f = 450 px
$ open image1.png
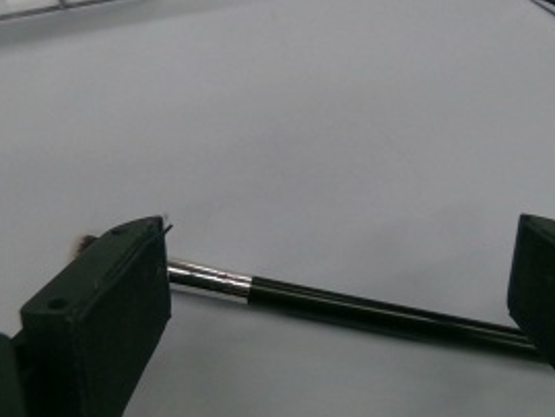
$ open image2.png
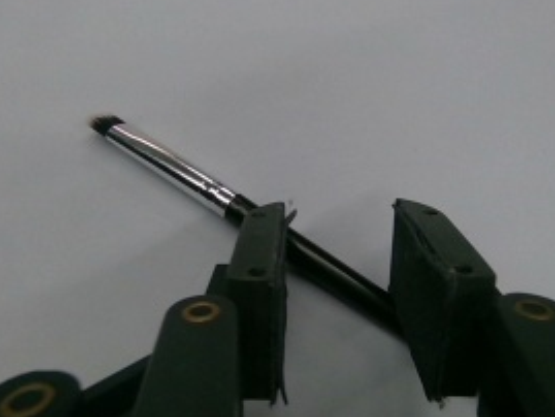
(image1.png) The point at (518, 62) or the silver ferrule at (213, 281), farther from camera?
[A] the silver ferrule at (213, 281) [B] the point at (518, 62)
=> B
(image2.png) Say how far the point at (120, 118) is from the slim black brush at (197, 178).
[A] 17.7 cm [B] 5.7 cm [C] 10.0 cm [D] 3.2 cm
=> D
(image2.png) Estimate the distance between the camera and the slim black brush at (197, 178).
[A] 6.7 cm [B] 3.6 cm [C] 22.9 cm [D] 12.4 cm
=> D
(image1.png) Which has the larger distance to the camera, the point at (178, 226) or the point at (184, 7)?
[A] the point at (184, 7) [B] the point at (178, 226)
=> A
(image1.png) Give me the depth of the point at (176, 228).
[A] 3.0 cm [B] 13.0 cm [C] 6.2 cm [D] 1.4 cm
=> B
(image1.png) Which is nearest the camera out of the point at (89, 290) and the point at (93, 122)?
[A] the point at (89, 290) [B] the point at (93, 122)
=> A
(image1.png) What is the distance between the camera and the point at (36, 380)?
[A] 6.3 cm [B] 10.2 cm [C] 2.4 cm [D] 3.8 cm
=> A
